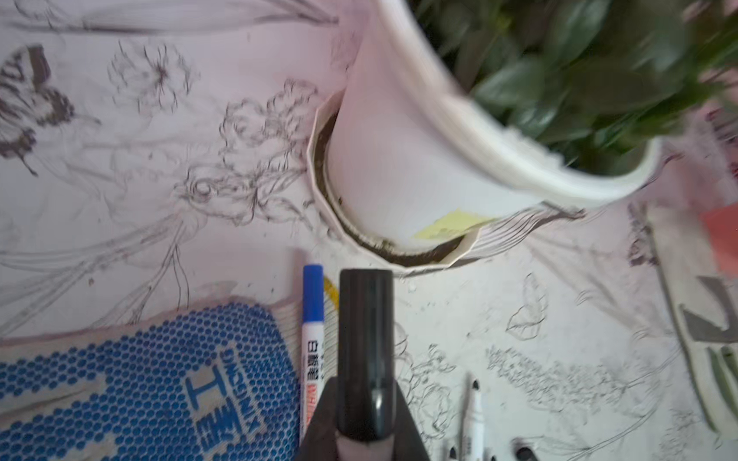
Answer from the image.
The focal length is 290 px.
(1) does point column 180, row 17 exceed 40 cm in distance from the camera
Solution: No.
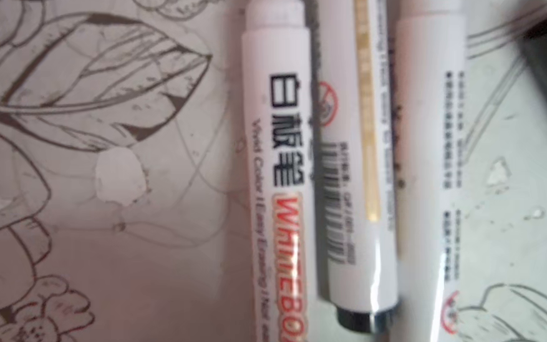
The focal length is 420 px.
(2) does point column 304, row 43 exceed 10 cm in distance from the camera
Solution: No.
